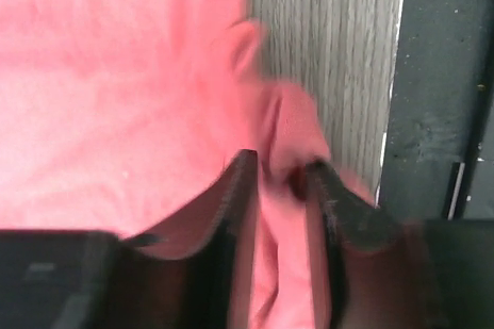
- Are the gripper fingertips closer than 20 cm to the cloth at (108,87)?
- yep
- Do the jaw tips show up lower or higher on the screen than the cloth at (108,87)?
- lower
